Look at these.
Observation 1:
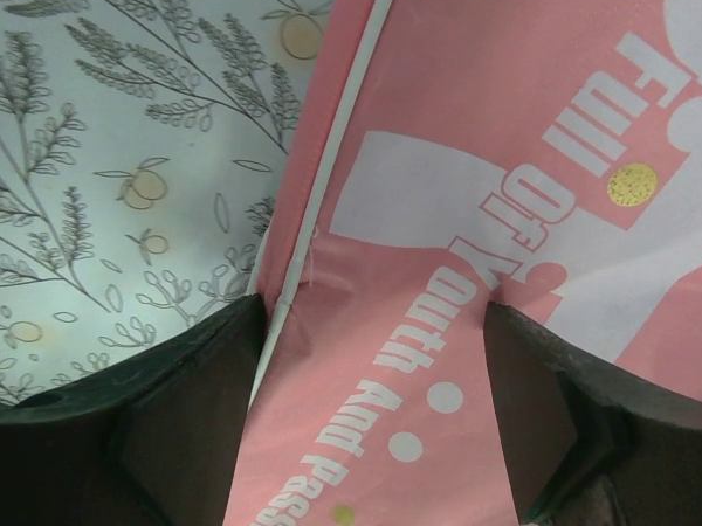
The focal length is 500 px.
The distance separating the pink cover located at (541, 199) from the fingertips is 5.7 cm.
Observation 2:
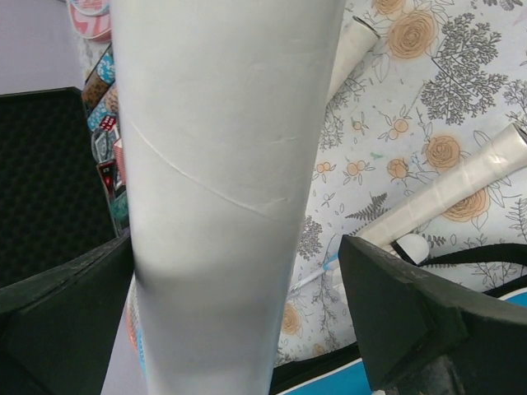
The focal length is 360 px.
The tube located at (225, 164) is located 5.8 cm from the end effector's fingertips.
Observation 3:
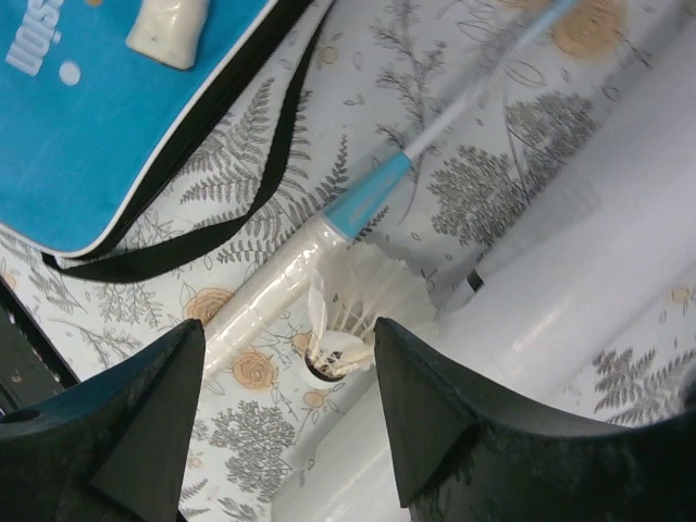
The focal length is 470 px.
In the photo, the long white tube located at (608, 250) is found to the right of the gripper.
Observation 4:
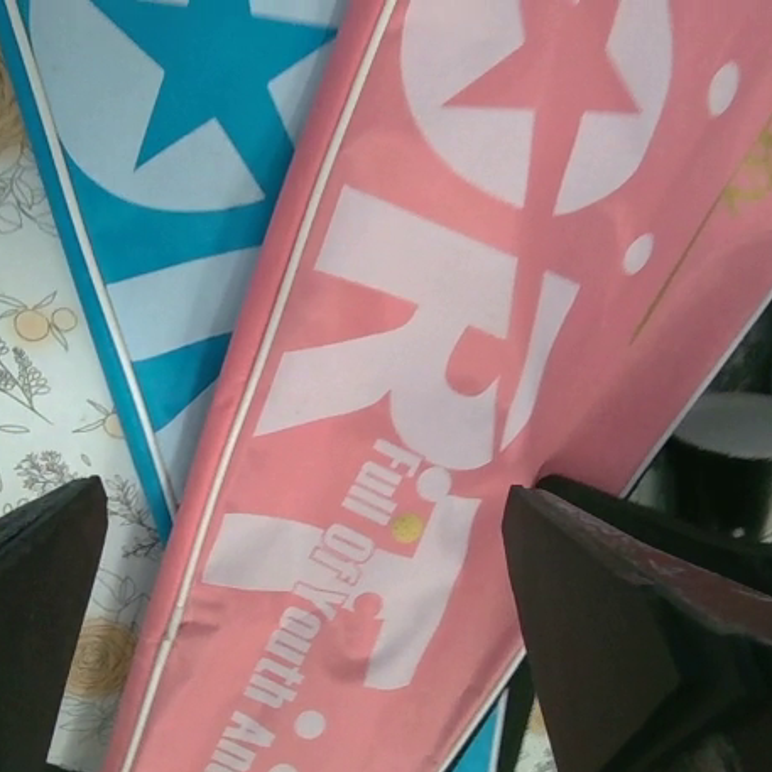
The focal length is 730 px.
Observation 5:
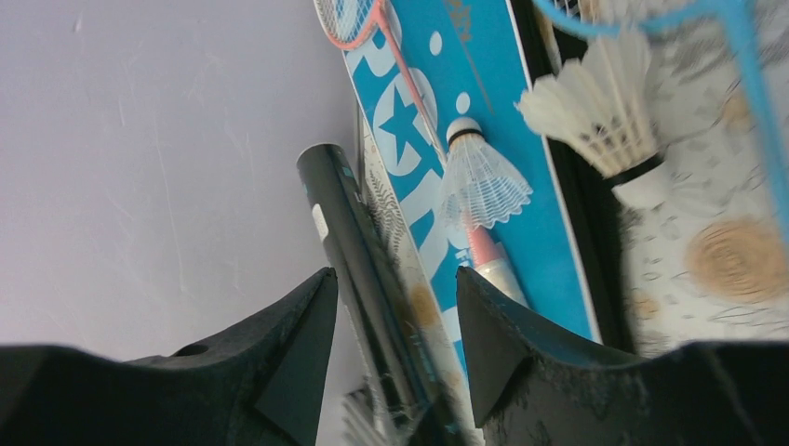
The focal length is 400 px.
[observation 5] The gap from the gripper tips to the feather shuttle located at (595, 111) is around 12.5 cm.
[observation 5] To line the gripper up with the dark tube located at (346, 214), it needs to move 6.0 cm to the left.
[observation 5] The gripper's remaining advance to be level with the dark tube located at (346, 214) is 22.8 cm.
